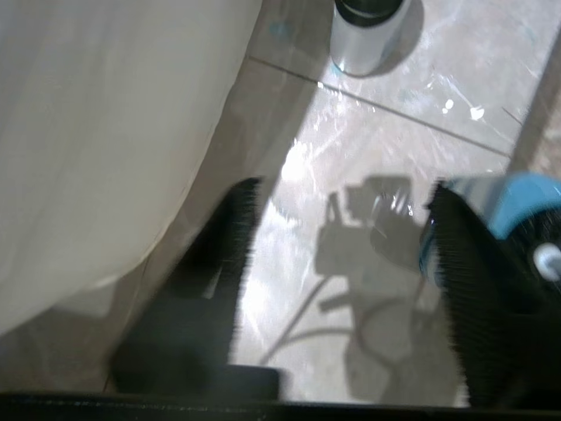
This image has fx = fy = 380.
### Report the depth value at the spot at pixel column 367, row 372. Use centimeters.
around 42.5 cm

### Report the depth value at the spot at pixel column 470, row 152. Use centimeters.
around 39.4 cm

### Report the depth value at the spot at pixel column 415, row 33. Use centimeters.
around 39.5 cm

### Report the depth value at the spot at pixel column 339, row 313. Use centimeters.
around 42.4 cm

